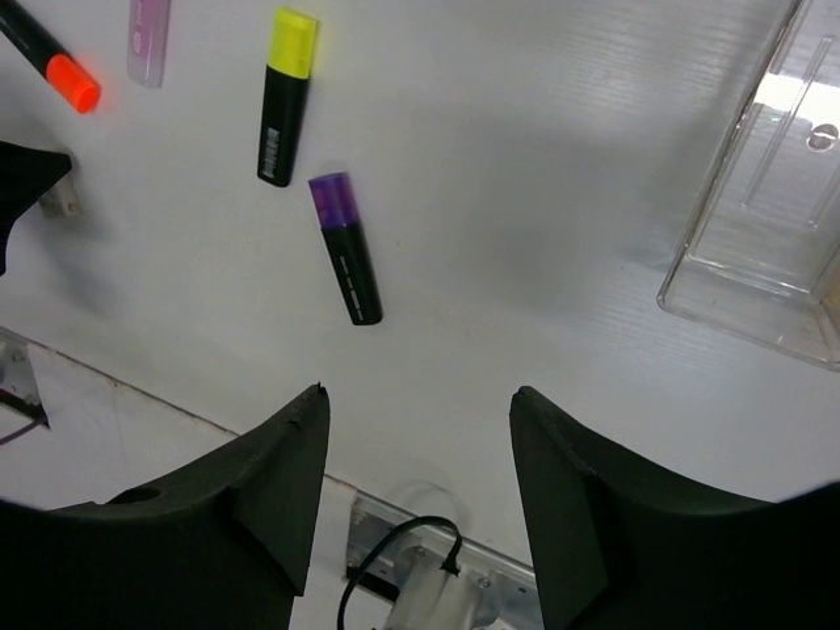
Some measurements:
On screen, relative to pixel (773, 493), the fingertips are higher.
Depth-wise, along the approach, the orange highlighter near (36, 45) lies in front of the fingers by 31.4 cm.
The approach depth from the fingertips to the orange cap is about 29.7 cm.
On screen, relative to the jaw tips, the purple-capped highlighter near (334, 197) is higher.
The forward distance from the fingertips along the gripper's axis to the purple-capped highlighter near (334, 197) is 19.6 cm.
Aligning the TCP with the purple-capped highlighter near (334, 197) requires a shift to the left.
